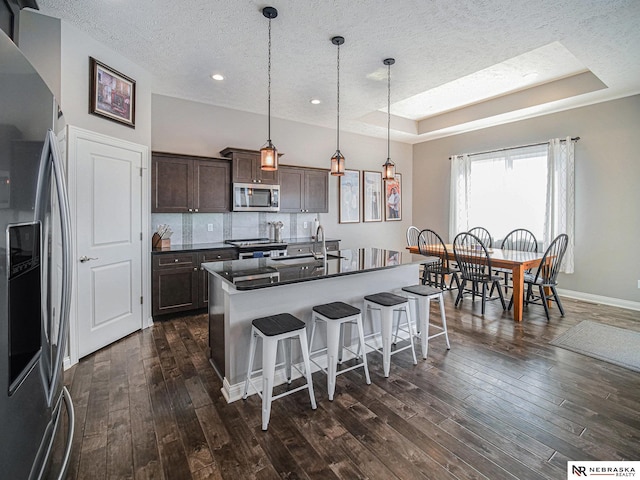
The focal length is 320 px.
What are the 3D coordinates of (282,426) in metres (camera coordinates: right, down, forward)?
(-0.24, 1.20, 2.07)

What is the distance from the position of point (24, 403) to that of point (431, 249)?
5.07 m

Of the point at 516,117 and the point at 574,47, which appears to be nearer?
the point at 574,47

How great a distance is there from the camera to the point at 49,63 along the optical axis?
2.80 metres

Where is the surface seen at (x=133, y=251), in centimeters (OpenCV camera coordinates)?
(-210, 13, 362)

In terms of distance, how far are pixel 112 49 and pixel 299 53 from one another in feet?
6.24

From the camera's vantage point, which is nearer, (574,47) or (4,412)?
(4,412)

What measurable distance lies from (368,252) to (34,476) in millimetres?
3094

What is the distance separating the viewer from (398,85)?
13.8ft

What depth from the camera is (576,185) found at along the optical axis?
4.96 metres

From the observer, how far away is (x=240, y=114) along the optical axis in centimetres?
511

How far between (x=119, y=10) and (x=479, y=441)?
4138 mm

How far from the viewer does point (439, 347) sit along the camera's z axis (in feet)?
10.8

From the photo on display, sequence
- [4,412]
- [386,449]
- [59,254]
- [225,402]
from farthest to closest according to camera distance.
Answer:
[225,402]
[386,449]
[59,254]
[4,412]

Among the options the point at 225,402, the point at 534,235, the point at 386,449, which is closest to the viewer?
the point at 386,449

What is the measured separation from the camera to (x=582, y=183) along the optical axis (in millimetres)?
4906

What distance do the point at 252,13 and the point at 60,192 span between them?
2300 mm

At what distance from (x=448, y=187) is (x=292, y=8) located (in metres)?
5.19

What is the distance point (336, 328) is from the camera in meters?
2.41

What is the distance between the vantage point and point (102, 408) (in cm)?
225

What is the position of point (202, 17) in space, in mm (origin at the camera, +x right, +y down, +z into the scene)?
(-1008, -1909, 2756)

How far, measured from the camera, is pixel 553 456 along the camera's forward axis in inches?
71.6

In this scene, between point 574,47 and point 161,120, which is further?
point 161,120
